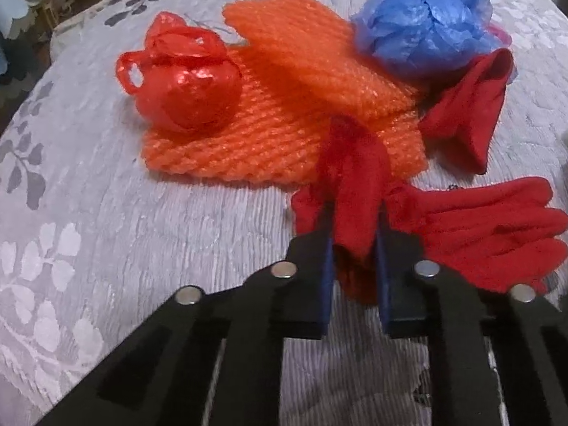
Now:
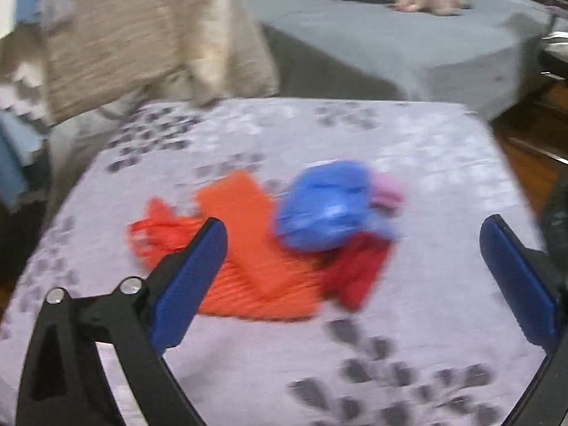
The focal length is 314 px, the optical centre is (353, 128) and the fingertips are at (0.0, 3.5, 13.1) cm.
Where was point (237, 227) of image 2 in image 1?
[299, 38]
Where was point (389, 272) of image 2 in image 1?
[504, 129]
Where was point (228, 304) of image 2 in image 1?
[269, 163]
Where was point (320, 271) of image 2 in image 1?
[422, 110]
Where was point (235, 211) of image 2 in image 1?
[291, 21]
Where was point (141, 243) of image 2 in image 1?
[141, 70]
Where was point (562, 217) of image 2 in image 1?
out of view
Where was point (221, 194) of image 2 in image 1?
[267, 6]
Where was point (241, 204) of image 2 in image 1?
[299, 15]
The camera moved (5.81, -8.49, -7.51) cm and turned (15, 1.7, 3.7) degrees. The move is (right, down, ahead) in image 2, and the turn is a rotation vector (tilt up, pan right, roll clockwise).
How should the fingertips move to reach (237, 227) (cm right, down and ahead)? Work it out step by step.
In image 1: (299, 38)
Lens distortion: too large to triangulate
Estimated depth ≈ 24.7 cm
Right of the camera ≈ -9.9 cm
Down from the camera ≈ 8.5 cm
From the fingertips = (right, down, depth) - fingertips = (-9.9, 8.5, 24.7) - (0.0, 3.5, 13.1) = (-9.9, 5.0, 11.6) cm
Between the fingers? no
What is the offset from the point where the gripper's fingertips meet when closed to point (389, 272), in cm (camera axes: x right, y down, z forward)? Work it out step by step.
In image 1: (504, 129)
Lens distortion: large, but it has little effect on this depth
Without the rotation = (504, 129) rotated by (-15, -1.7, -3.7) degrees = (500, 203)
Parallax in x = 500 - 389 = 111 px
Pixels from centre = 500 - 353 = 147 px
Depth = (focal length × move right - pixels from centre × move ahead) / parallax = (314 × 5.81 - 147 × (-7.51)) / 111 = (1824.34 - (-1103.97)) / 111 = 2928.31 / 111 = 26.4 cm
Right of the camera ≈ 3.3 cm
Down from the camera ≈ 13.3 cm
From the fingertips = (right, down, depth) - fingertips = (3.3, 13.3, 26.4) - (0.0, 3.5, 13.1) = (3.3, 9.8, 13.3) cm
Between the fingers? no
